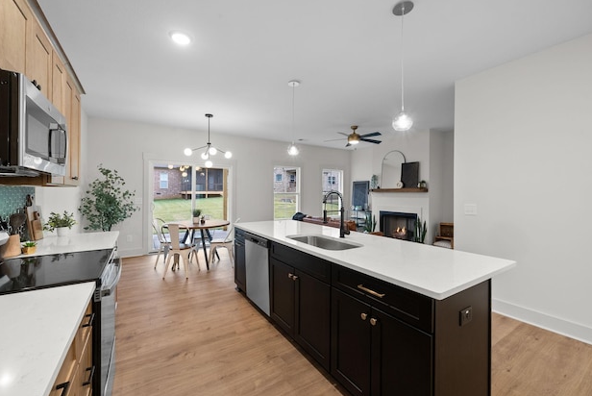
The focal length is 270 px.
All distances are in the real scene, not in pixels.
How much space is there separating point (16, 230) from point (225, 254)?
3692 millimetres

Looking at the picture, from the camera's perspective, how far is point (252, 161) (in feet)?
21.5

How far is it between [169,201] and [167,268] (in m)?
1.88

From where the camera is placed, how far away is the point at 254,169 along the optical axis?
6.60 meters

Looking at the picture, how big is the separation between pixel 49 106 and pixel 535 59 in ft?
12.9

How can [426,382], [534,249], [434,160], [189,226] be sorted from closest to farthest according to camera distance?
[426,382] → [534,249] → [189,226] → [434,160]

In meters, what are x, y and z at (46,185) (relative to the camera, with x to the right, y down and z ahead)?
(-1.70, -0.09, 1.84)

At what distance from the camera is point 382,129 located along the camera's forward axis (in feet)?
18.9

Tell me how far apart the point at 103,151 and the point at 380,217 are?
5945 mm

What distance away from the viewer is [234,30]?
2236 millimetres

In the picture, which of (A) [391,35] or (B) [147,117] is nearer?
(A) [391,35]

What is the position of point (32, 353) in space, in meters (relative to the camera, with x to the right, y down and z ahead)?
(-0.75, 0.44, 0.78)

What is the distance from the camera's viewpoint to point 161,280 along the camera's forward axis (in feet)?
12.7

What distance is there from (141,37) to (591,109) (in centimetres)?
391

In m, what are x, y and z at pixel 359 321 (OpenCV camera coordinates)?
(0.38, 0.72, 1.59)

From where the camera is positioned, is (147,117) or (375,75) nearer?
(375,75)

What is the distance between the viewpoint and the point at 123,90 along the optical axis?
3550 millimetres

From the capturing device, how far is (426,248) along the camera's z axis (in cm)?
208

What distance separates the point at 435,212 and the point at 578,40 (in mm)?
3770

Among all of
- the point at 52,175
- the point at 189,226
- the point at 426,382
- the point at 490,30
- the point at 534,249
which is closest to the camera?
the point at 426,382

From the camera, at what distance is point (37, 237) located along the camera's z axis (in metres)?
2.35

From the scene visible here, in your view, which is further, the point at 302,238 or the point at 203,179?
the point at 203,179

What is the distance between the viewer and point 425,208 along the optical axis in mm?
5665
